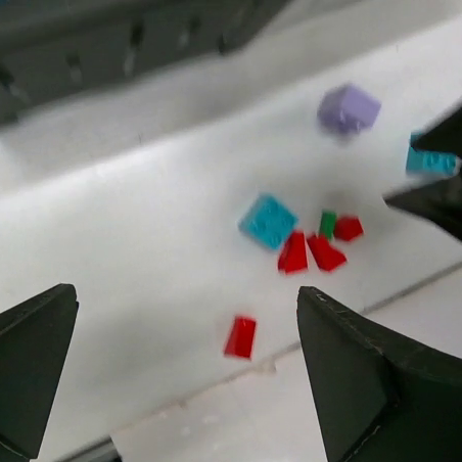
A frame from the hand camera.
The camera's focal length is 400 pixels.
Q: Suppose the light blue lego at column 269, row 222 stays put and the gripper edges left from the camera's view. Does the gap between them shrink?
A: no
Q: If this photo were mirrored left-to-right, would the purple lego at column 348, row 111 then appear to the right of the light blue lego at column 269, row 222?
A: no
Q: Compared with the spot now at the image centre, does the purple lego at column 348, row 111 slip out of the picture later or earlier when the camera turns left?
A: earlier
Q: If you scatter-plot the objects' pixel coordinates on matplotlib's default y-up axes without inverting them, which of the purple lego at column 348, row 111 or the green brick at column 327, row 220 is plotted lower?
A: the purple lego
